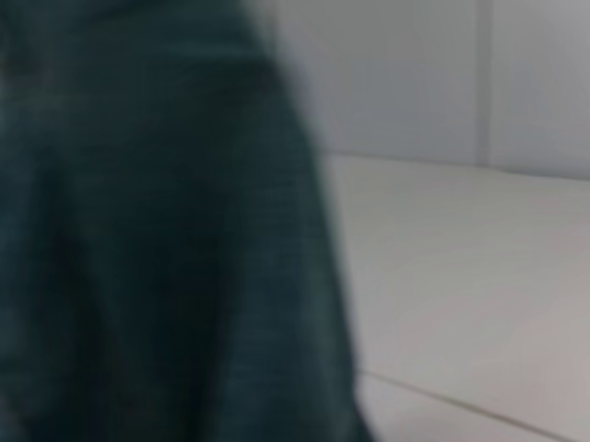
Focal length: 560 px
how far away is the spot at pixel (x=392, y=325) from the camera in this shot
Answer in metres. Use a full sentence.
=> The estimated depth of the spot at pixel (x=392, y=325) from the camera is 0.453 metres.
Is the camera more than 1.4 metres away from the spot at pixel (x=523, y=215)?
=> No
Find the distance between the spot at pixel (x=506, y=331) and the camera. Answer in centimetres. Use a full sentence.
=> From the lens, the spot at pixel (x=506, y=331) is about 43.5 centimetres away.
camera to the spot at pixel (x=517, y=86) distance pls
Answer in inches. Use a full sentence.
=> The range from the camera to the spot at pixel (x=517, y=86) is 32.5 inches.
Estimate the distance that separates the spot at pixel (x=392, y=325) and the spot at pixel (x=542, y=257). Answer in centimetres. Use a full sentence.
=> The distance of the spot at pixel (x=392, y=325) from the spot at pixel (x=542, y=257) is about 21.0 centimetres.
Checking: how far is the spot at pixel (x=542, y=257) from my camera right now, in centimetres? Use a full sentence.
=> In this image, the depth of the spot at pixel (x=542, y=257) is roughly 56.8 centimetres.
